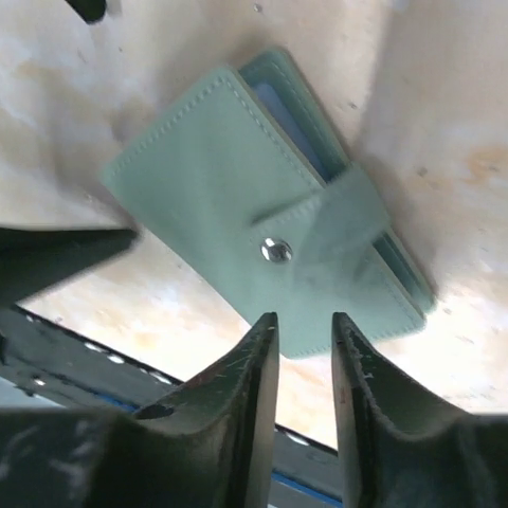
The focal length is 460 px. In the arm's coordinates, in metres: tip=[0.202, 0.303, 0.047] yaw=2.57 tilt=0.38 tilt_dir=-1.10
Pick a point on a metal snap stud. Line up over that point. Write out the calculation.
Metal snap stud: pixel (275, 248)
Where the gripper would land: (318, 293)
Error right in the image ~ -0.014 m
Error up in the image ~ 0.018 m
Image right, in the arm's axes = (cos(yaw), sin(yaw)) = (cos(2.57), sin(2.57)) = (-0.841, 0.541)
Image up, in the arm's axes = (-sin(yaw), cos(yaw)) = (-0.541, -0.841)
Move = error right * image right + error up * image up = -0.014 * (-0.841, 0.541) + 0.018 * (-0.541, -0.841) = (0.002, -0.023) m
Goal = tip + move = (0.202, 0.303) + (0.002, -0.023) = (0.204, 0.280) m
Distance to move = sqrt(0.002**2 + (-0.023)**2) = 0.023 m
Lined up before the move (within 0.02 m)? 0.023 >= 0.02, so no
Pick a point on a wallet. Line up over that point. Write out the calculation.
Wallet: pixel (237, 180)
Where the gripper would land: (318, 293)
Error right in the image ~ -0.025 m
Error up in the image ~ 0.041 m
Image right, in the arm's axes = (cos(yaw), sin(yaw)) = (cos(2.57), sin(2.57)) = (-0.841, 0.541)
Image up, in the arm's axes = (-sin(yaw), cos(yaw)) = (-0.541, -0.841)
Move = error right * image right + error up * image up = -0.025 * (-0.841, 0.541) + 0.041 * (-0.541, -0.841) = (-0.001, -0.048) m
Goal = tip + move = (0.202, 0.303) + (-0.001, -0.048) = (0.201, 0.255) m
Distance to move = sqrt((-0.001)**2 + (-0.048)**2) = 0.048 m
Lined up before the move (within 0.02 m)? 0.048 >= 0.02, so no
